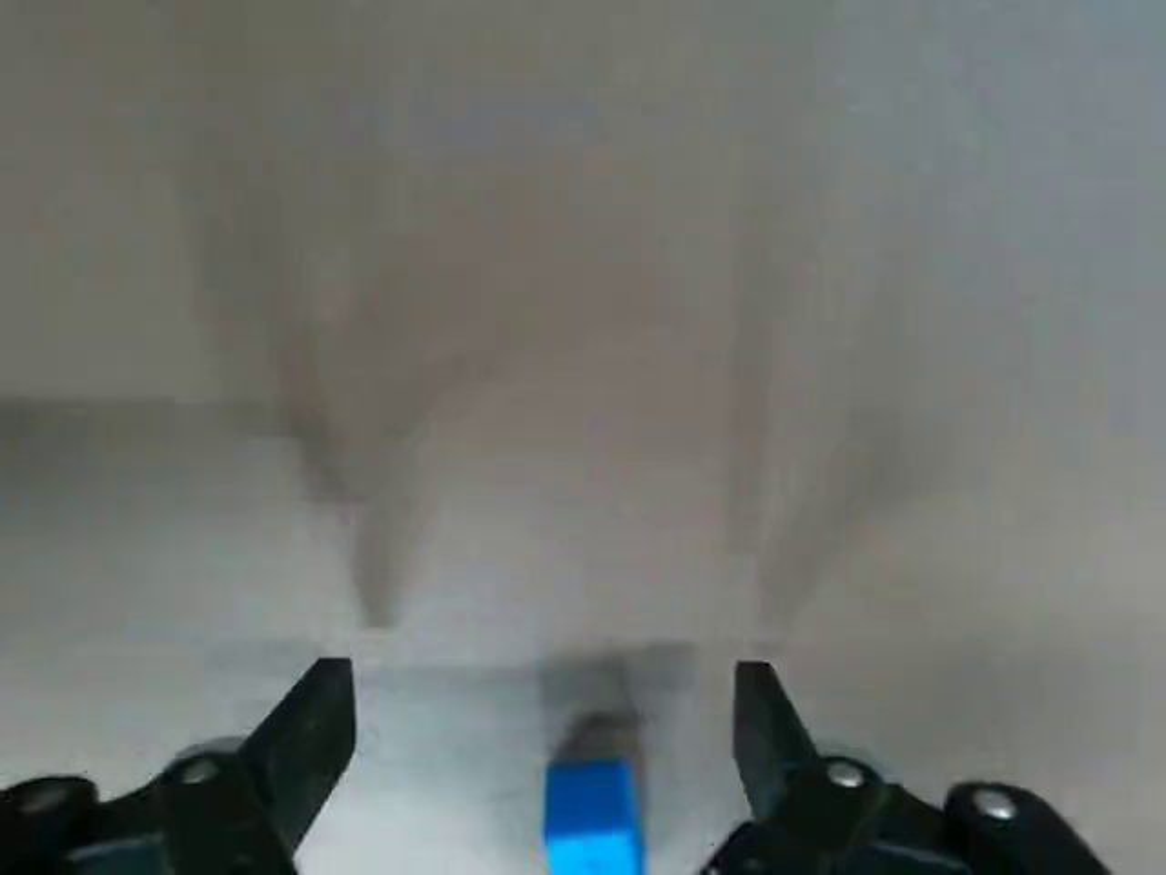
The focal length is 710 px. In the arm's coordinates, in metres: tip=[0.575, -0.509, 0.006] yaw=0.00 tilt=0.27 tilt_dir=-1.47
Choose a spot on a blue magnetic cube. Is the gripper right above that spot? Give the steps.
Blue magnetic cube: at (589, 815)
Spot straight below the gripper: (549, 660)
Gap right in the image ≈ 0.008 m
Gap up in the image ≈ -0.029 m
Image right, in the arm's axes = (cos(yaw), sin(yaw)) = (cos(0.00), sin(0.00)) = (1.000, 0.000)
Image up, in the arm's axes = (-sin(yaw), cos(yaw)) = (0.000, 1.000)
Move = gap right * image right + gap up * image up = 0.008 * (1.000, 0.000) + (-0.029) * (0.000, 1.000) = (0.008, -0.029) m
New position = tip + move = (0.575, -0.509) + (0.008, -0.029) = (0.583, -0.538) m
Length of the move = sqrt(0.008^2 + (-0.029)^2) = 0.030 m
Lined up (within 0.02 m)? 0.030 >= 0.02, so no
